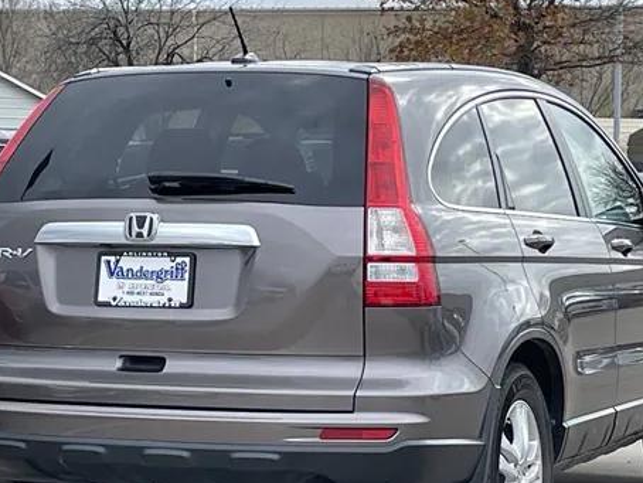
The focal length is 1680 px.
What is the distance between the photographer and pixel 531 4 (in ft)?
98.4

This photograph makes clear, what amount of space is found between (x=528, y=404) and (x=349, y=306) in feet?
3.11

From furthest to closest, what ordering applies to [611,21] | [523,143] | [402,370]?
1. [611,21]
2. [523,143]
3. [402,370]

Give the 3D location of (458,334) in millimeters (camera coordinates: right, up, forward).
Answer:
(435, -297, 5339)

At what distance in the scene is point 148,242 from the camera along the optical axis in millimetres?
5398

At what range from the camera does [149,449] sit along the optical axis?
5.22m

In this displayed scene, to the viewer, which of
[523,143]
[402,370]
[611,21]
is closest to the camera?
[402,370]

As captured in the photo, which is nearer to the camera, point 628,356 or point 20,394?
point 20,394

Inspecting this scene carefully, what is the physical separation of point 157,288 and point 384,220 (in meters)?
0.76

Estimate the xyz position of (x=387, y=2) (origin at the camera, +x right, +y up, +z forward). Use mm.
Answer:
(1212, 4405, 31012)

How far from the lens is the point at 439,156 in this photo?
5.66 meters

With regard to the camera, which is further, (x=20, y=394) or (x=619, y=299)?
(x=619, y=299)

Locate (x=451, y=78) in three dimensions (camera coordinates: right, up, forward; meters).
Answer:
(0.47, 0.59, 6.06)

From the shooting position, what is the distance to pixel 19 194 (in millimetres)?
5710

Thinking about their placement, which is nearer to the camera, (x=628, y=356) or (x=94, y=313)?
(x=94, y=313)

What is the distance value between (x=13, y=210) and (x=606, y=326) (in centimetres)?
239

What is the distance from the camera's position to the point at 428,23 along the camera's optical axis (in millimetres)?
31670

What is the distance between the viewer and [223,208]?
212 inches

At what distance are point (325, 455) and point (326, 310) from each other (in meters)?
0.45

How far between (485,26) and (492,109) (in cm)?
2292

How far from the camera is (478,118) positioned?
20.0ft

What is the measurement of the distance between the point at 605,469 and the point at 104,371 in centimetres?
389

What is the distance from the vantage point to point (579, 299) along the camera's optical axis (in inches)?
249
